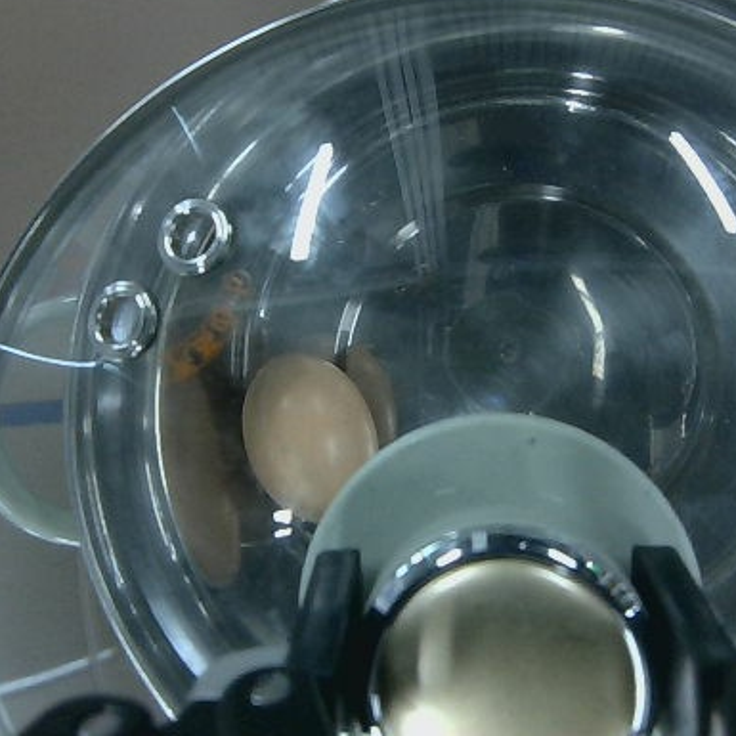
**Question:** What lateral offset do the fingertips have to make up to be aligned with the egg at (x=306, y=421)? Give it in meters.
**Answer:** About 0.047 m to the left.

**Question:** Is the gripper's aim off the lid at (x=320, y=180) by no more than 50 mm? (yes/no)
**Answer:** no

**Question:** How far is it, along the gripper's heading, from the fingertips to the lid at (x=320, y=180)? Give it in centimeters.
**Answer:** Still 8.0 cm.

